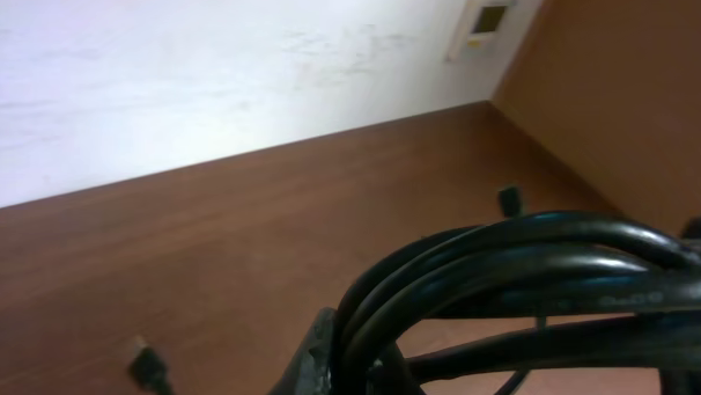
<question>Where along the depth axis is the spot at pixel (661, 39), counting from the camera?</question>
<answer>approximately 64.1 cm</answer>
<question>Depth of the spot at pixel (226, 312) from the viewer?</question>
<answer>approximately 45.7 cm</answer>
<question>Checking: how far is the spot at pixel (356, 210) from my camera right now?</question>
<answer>approximately 61.0 cm</answer>
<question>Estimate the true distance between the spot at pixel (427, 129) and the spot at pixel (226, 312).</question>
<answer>approximately 55.5 cm</answer>
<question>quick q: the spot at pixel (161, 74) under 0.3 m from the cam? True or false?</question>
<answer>false</answer>
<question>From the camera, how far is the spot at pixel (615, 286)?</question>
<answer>approximately 6.8 cm</answer>
